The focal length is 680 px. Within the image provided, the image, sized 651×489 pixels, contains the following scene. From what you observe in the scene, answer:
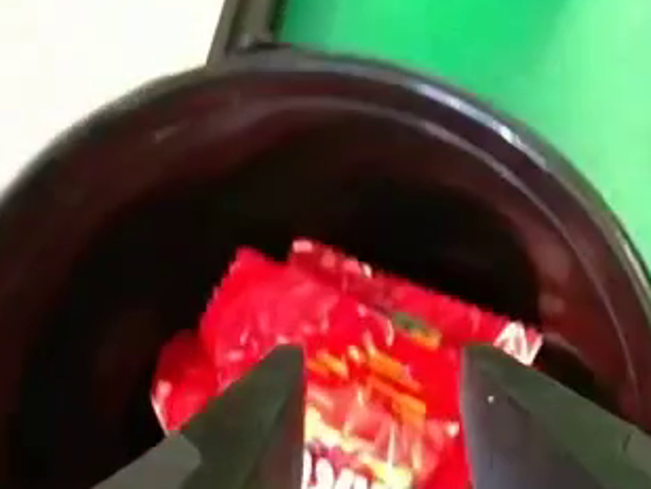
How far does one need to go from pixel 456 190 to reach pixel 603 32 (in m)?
0.15

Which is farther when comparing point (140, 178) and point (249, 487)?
point (140, 178)

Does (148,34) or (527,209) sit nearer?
(527,209)

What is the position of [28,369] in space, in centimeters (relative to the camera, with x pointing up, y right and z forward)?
(-2.9, -6.9, 15.8)

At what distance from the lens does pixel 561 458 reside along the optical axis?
0.07 m

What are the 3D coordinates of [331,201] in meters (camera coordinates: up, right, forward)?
(0.011, 0.002, 0.174)

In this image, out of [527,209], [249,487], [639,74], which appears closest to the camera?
[249,487]

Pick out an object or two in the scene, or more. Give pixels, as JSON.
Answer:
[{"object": "red packet", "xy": [359, 399]}]

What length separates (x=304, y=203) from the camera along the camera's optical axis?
0.18 m

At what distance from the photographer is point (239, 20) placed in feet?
0.89

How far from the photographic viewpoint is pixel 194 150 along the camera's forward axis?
0.16 metres

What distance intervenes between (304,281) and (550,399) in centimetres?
9.1

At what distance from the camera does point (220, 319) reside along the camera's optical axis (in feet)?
0.58

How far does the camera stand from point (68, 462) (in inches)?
6.62

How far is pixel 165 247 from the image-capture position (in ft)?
0.59

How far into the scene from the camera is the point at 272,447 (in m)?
0.07

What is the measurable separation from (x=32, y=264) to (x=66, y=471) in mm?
53

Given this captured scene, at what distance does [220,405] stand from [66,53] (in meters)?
1.46
